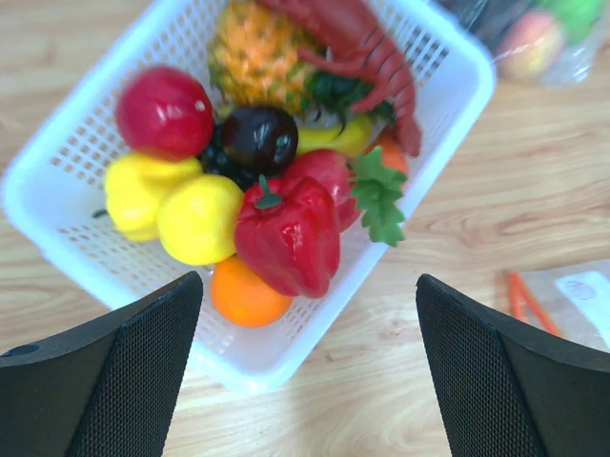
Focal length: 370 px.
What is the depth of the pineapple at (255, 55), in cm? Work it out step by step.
Actual size ≈ 9.1 cm
Endpoints: (210, 43), (314, 72)
Apparent size = sqrt((314 - 210)^2 + (72 - 43)^2) = 108 px
Distance from the camera = focal length * actual size / apparent size = 370 * 9.1 / 108 = 31.2 cm
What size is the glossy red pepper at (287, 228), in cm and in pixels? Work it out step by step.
Actual size ≈ 8.9 cm
Endpoints: (287, 179), (287, 294)
Apparent size = 294 - 179 = 115 px
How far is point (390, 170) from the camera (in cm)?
24.3
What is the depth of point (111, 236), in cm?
32.8
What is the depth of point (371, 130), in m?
0.381
